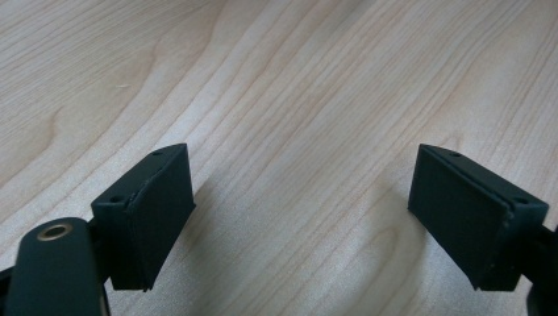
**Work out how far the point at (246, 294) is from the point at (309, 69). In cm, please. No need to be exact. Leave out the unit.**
10

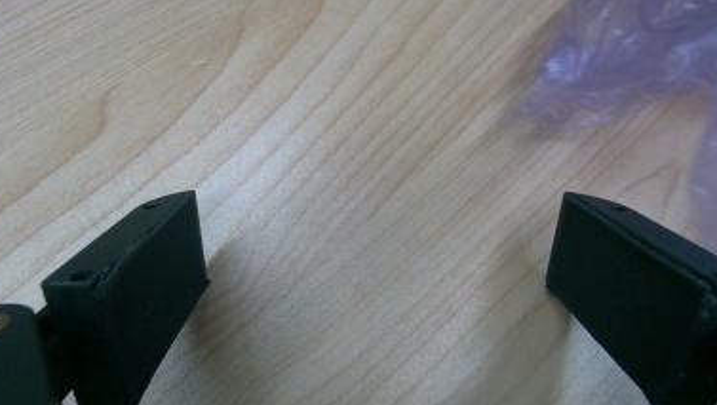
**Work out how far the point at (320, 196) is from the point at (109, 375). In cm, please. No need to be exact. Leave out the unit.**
6

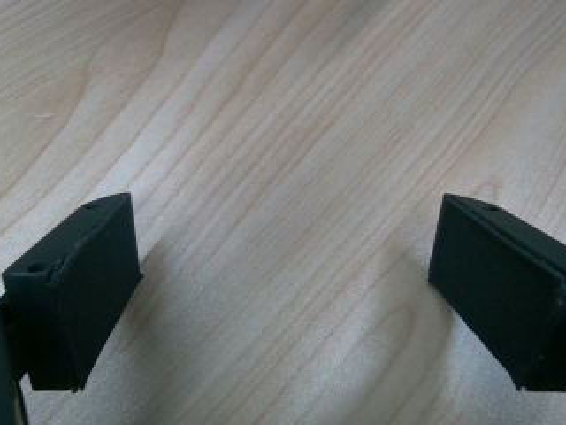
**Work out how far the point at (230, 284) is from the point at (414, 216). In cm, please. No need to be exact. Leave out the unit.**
6

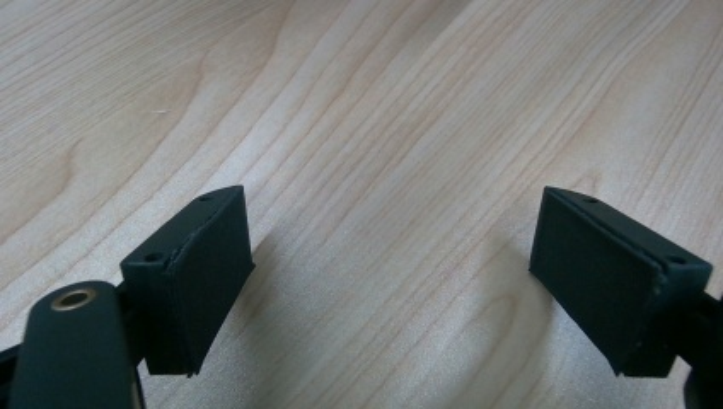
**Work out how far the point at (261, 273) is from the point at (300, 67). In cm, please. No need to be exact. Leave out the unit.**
8

